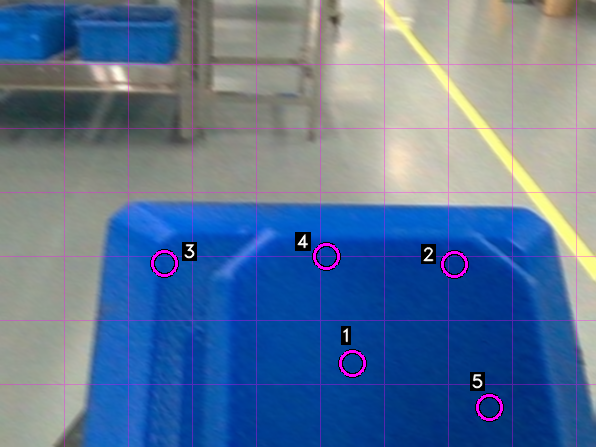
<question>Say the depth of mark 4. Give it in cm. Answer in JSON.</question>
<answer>{"value_cm": 6.4}</answer>
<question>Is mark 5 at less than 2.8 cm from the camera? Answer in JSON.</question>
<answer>{"value": false}</answer>
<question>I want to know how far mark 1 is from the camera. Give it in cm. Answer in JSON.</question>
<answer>{"value_cm": 6.3}</answer>
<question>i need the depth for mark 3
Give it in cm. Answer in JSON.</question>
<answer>{"value_cm": 6.3}</answer>
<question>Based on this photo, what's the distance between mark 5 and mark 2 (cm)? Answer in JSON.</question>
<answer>{"value_cm": 1.4}</answer>
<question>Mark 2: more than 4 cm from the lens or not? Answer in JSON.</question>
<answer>{"value": true}</answer>
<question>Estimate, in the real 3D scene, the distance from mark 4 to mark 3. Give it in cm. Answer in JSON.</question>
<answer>{"value_cm": 1.6}</answer>
